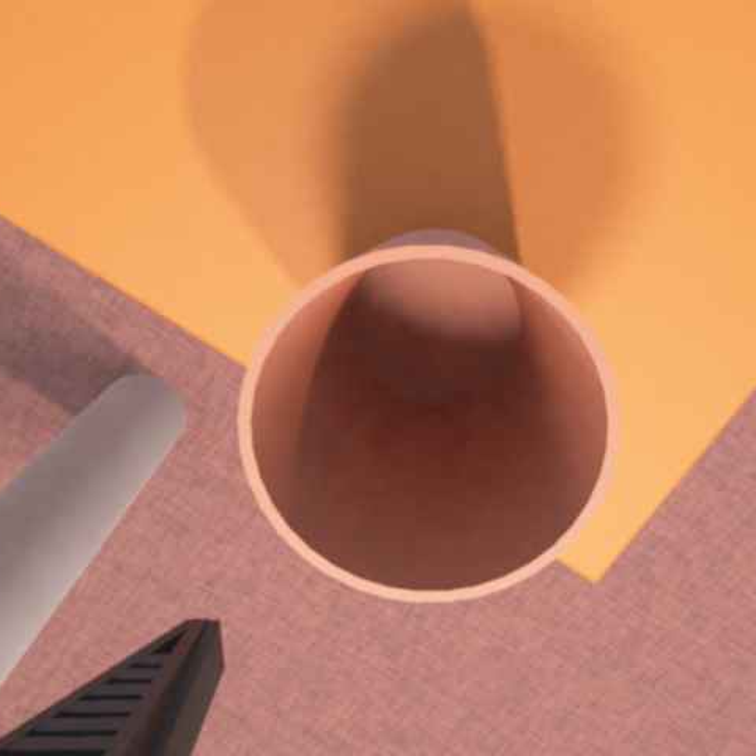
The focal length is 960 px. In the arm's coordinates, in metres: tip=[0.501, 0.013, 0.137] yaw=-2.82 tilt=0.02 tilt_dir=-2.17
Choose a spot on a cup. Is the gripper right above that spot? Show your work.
Cup: pixel (429, 421)
Where the gripper would land: (484, 262)
Offset right in the picture ≈ -0.019 m
Offset up in the picture ≈ -0.052 m
Picture right, in the arm's axes = (cos(yaw), sin(yaw)) = (cos(-2.82), sin(-2.82)) = (-0.949, -0.316)
Picture up, in the arm's axes = (-sin(yaw), cos(yaw)) = (0.316, -0.949)
Move = offset right * picture right + offset up * picture up = -0.019 * (-0.949, -0.316) + (-0.052) * (0.316, -0.949) = (0.002, 0.055) m
Goal = tip + move = (0.501, 0.013) + (0.002, 0.055) = (0.503, 0.068) m
Length of the move = sqrt(0.002^2 + 0.055^2) = 0.055 m
Lined up (within 0.02 m)? 0.055 >= 0.02, so no
